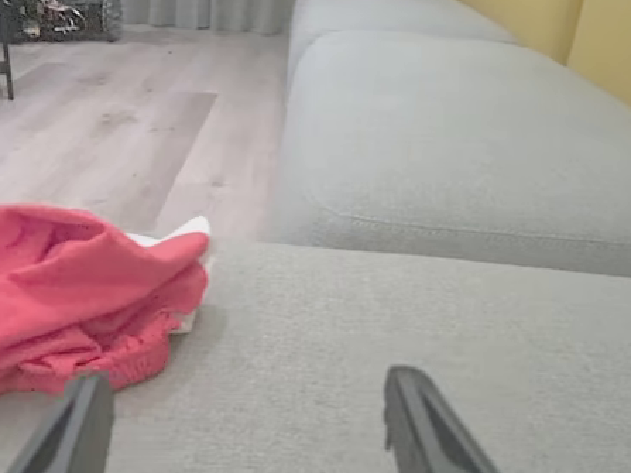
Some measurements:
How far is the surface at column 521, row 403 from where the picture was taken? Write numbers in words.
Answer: thirty-five centimetres
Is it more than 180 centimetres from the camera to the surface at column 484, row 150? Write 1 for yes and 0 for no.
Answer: 0
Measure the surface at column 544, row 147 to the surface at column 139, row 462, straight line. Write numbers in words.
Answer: sixty-eight centimetres
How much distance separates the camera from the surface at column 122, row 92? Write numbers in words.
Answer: two hundred forty-two centimetres
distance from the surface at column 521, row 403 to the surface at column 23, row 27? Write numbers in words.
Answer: three hundred twenty-three centimetres
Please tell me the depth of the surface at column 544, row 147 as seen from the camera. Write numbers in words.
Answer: eighty-four centimetres
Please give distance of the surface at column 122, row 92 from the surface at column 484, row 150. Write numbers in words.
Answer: one hundred eighty-six centimetres
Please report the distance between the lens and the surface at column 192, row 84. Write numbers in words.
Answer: two hundred sixty-three centimetres
